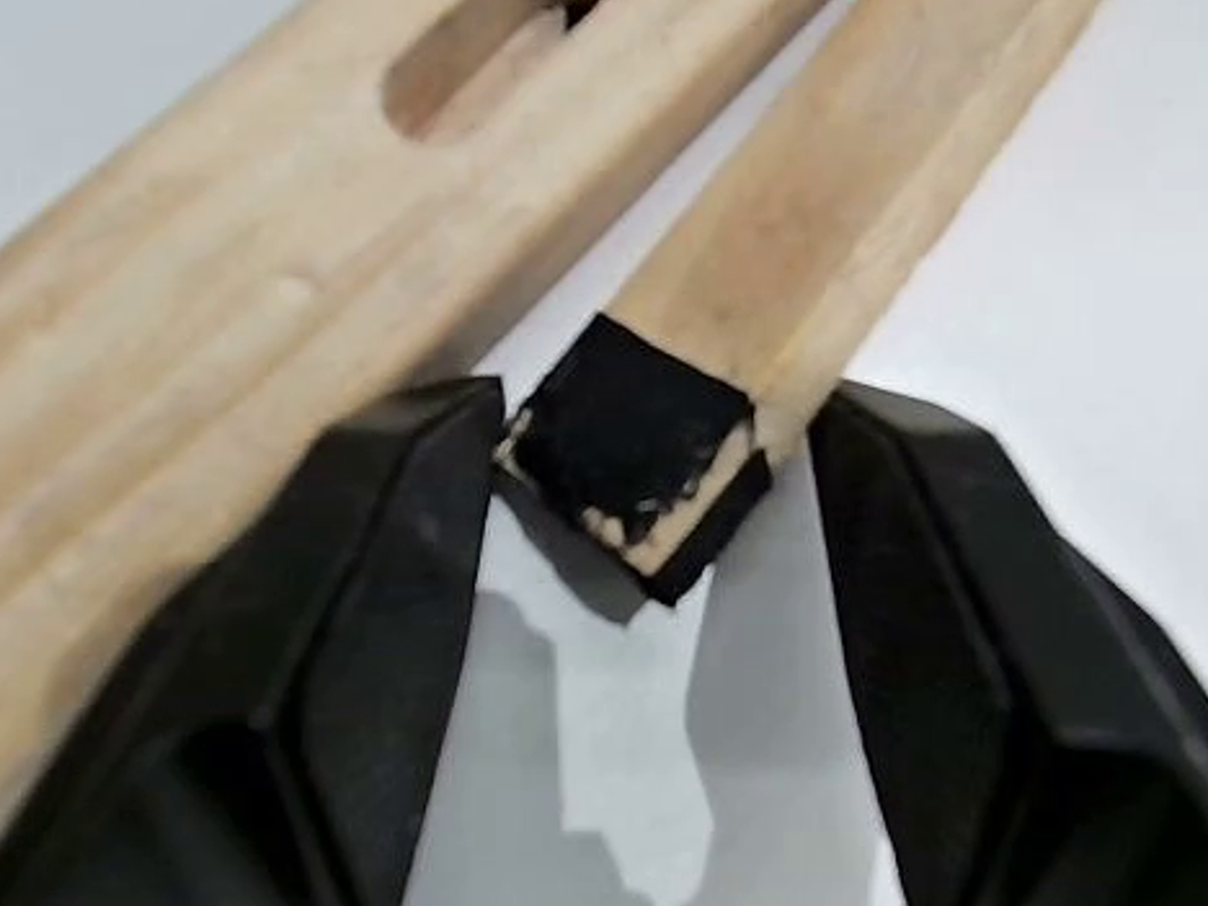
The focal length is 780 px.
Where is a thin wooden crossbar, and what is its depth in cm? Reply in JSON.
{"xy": [878, 156], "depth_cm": 9.9}
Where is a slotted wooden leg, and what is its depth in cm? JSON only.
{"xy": [313, 210], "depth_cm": 9.2}
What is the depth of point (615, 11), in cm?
10.3
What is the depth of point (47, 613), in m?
0.078
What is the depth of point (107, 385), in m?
0.085
